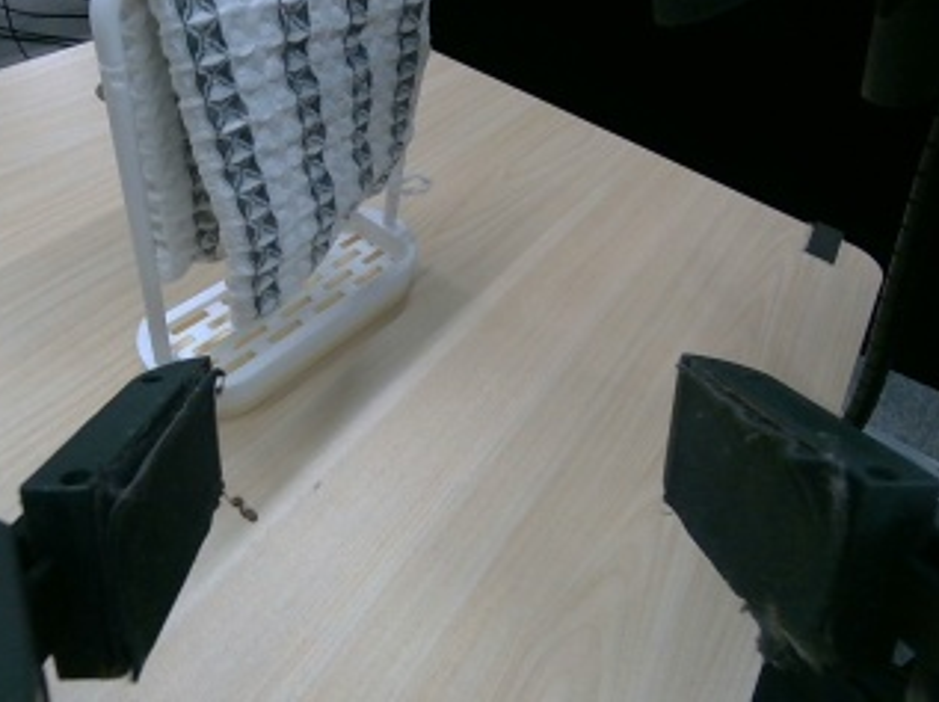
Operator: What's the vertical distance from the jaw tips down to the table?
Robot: I'd estimate 17.0 centimeters.
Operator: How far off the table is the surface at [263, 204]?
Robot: Its height is 12.1 centimeters.
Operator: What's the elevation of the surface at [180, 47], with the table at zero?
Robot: It's 17.3 centimeters up.
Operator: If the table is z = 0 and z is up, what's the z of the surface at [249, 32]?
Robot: It's 17.1 centimeters up.
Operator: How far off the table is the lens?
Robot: It's 25.8 centimeters up.
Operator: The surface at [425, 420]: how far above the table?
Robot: Its height is 0.0 centimeters.
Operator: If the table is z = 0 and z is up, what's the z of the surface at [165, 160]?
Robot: It's 12.4 centimeters up.
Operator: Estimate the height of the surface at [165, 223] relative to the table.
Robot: It's 9.6 centimeters up.
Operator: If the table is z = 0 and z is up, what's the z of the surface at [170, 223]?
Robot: It's 9.6 centimeters up.
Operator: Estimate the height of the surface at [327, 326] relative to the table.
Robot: Its height is 2.2 centimeters.
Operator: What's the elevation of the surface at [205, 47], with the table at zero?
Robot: It's 17.2 centimeters up.
